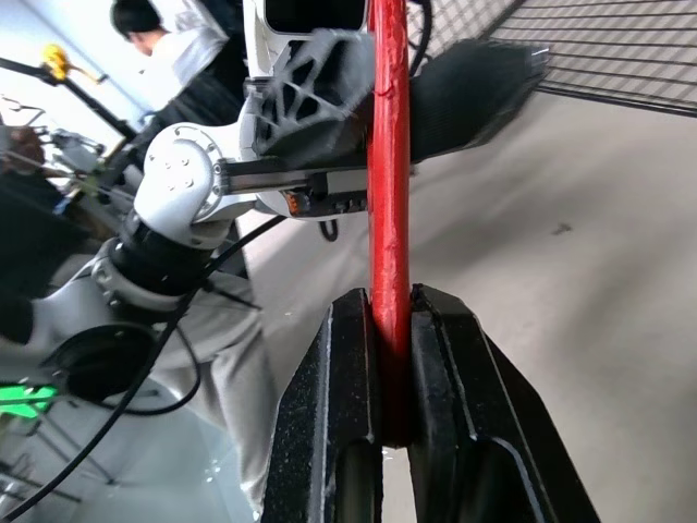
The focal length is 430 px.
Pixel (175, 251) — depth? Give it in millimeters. 263 millimeters
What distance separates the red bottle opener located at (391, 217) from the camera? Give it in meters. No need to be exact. 0.08 meters
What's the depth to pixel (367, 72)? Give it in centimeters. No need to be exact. 9 centimeters
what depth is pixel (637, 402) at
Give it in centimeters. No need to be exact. 16 centimeters
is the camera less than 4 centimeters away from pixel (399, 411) no
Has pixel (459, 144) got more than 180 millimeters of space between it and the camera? no
